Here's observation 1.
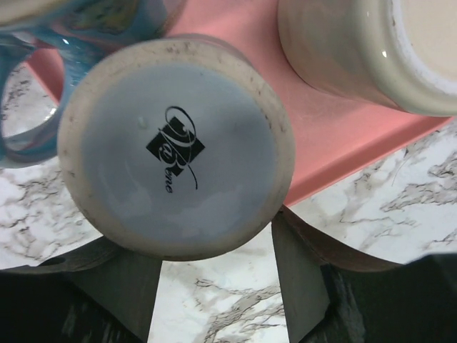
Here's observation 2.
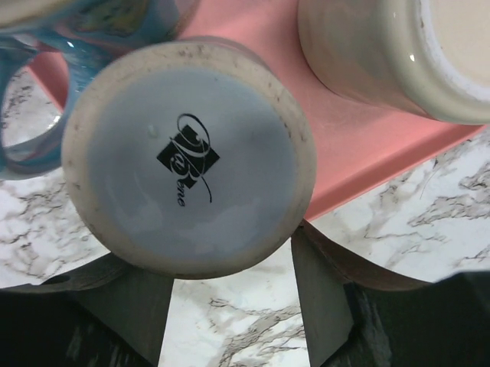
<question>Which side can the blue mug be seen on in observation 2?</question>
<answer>left</answer>
